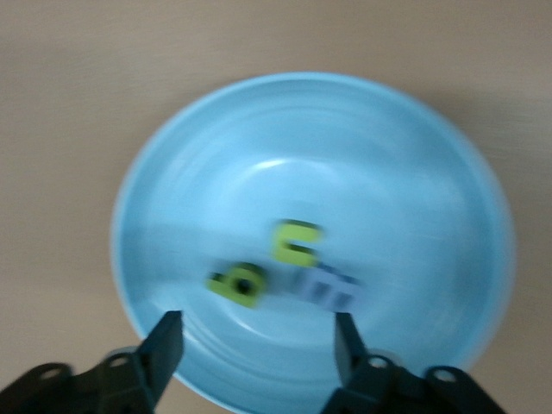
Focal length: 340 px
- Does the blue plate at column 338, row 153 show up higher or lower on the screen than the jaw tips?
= higher
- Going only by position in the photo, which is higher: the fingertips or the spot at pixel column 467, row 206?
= the spot at pixel column 467, row 206
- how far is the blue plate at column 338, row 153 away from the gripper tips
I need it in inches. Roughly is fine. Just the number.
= 4
